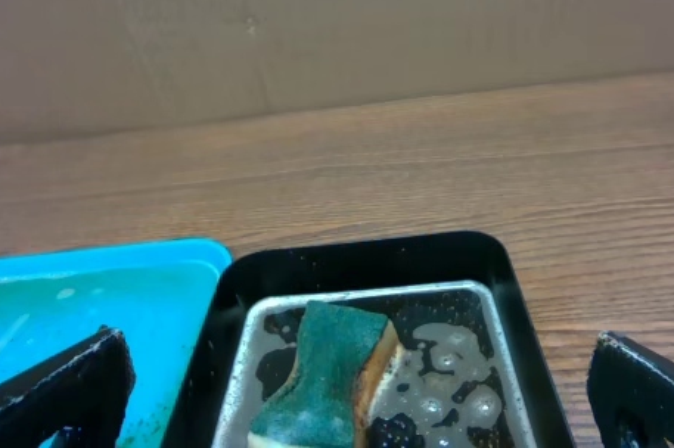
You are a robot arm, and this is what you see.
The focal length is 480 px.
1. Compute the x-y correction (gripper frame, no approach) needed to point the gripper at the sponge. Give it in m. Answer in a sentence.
The alignment correction needed for the sponge in the end effector's frame is 0.022m left and 0.128m down.
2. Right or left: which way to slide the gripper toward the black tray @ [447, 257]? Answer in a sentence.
In the photo, the black tray is found to the right of the gripper.
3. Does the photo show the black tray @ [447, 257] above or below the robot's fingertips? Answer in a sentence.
In the photo, the black tray @ [447, 257] is above the robot's fingertips.
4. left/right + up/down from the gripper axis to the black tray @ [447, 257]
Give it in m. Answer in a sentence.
To line the gripper up with the black tray @ [447, 257] in its own frame, it should move 0.060m right and 0.110m down.
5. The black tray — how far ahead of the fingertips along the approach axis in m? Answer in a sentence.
The approach-axis offset between the TCP and the black tray is 0.201m.
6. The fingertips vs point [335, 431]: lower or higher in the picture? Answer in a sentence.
In the picture, the fingertips appear higher than point [335, 431].
